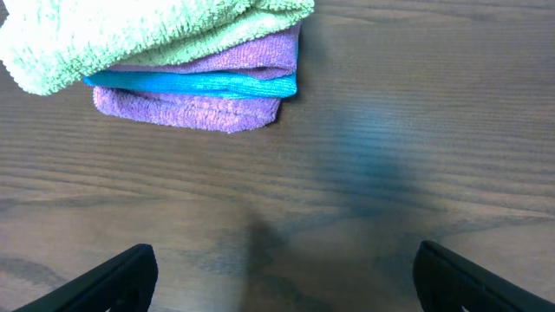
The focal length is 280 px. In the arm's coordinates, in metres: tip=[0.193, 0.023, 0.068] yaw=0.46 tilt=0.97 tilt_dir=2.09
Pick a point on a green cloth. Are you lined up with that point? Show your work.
Green cloth: at (68, 37)
Spot straight below the gripper: (288, 279)
Offset right in the image ≈ -0.104 m
Offset up in the image ≈ 0.101 m
Image right, in the arm's axes = (cos(yaw), sin(yaw)) = (cos(0.46), sin(0.46)) = (0.896, 0.444)
Image up, in the arm's axes = (-sin(yaw), cos(yaw)) = (-0.444, 0.896)
Move = offset right · image right + offset up · image up = -0.104 · (0.896, 0.444) + 0.101 · (-0.444, 0.896) = (-0.138, 0.044) m
Target = tip + move = (0.193, 0.023) + (-0.138, 0.044) = (0.055, 0.067) m
Distance to move = √((-0.138)² + 0.044²) = 0.145 m
Lined up (within 0.02 m)? 0.145 ≥ 0.02, so no
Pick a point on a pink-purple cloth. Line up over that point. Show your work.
Pink-purple cloth: at (261, 59)
Spot straight below the gripper: (288, 279)
Offset right in the image ≈ -0.013 m
Offset up in the image ≈ 0.117 m
Image right, in the arm's axes = (cos(yaw), sin(yaw)) = (cos(0.46), sin(0.46)) = (0.896, 0.444)
Image up, in the arm's axes = (-sin(yaw), cos(yaw)) = (-0.444, 0.896)
Move = offset right · image right + offset up · image up = -0.013 · (0.896, 0.444) + 0.117 · (-0.444, 0.896) = (-0.064, 0.099) m
Target = tip + move = (0.193, 0.023) + (-0.064, 0.099) = (0.129, 0.122) m
Distance to move = √((-0.064)² + 0.099²) = 0.118 m
Lined up to begin with (within 0.02 m)? 0.118 ≥ 0.02, so no
